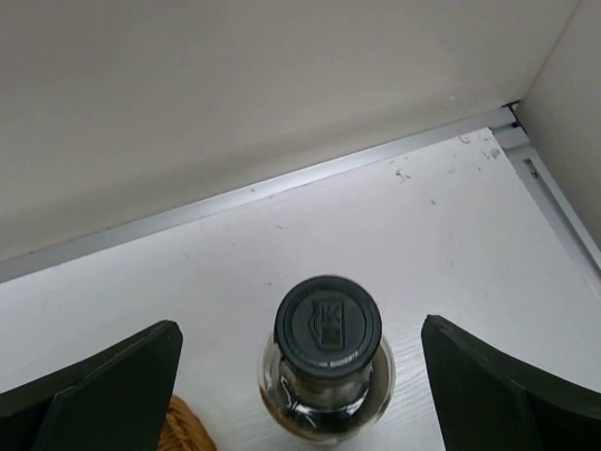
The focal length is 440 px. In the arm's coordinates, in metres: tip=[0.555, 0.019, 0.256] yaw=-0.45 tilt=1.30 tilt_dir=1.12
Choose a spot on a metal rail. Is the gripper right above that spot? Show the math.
Metal rail: at (291, 184)
Spot straight below the gripper: (300, 328)
Gap right in the image ≈ -0.023 m
Gap up in the image ≈ 0.218 m
Image right, in the arm's axes = (cos(yaw), sin(yaw)) = (cos(-0.45), sin(-0.45)) = (0.900, -0.435)
Image up, in the arm's axes = (-sin(yaw), cos(yaw)) = (0.435, 0.900)
Move = gap right × image right + gap up × image up = -0.023 × (0.900, -0.435) + 0.218 × (0.435, 0.900) = (0.074, 0.206) m
Target = tip + move = (0.555, 0.019) + (0.074, 0.206) = (0.629, 0.225) m
Length of the move = √(0.074² + 0.206²) = 0.219 m
Lined up (within 0.02 m)? 0.219 ≥ 0.02, so no
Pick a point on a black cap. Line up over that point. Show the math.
Black cap: at (327, 324)
Spot straight below the gripper: (300, 328)
Gap right in the image ≈ 0.010 m
Gap up in the image ≈ -0.009 m
Image right, in the arm's axes = (cos(yaw), sin(yaw)) = (cos(-0.45), sin(-0.45)) = (0.900, -0.435)
Image up, in the arm's axes = (-sin(yaw), cos(yaw)) = (0.435, 0.900)
Move = gap right × image right + gap up × image up = 0.010 × (0.900, -0.435) + (-0.009) × (0.435, 0.900) = (0.005, -0.012) m
Target = tip + move = (0.555, 0.019) + (0.005, -0.012) = (0.560, 0.007) m
Length of the move = √(0.005² + (-0.012)²) = 0.013 m
Lined up before moving (within 0.02 m)? 0.013 < 0.02, so yes
